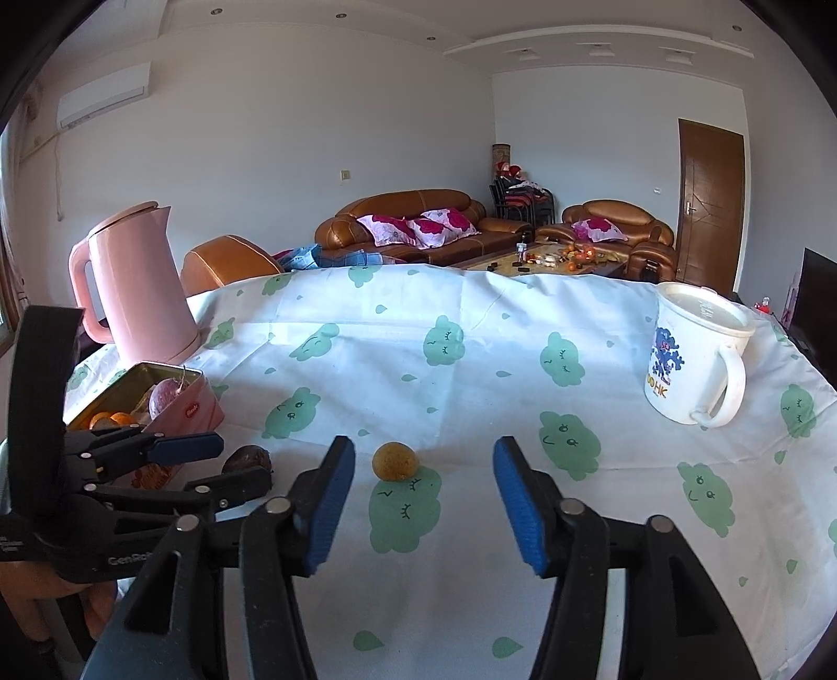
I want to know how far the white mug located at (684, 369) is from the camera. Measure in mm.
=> 184
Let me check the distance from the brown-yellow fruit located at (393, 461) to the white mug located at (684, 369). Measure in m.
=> 0.223
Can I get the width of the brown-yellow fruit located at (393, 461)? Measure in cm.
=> 2.8
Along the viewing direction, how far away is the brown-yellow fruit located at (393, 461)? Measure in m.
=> 0.187
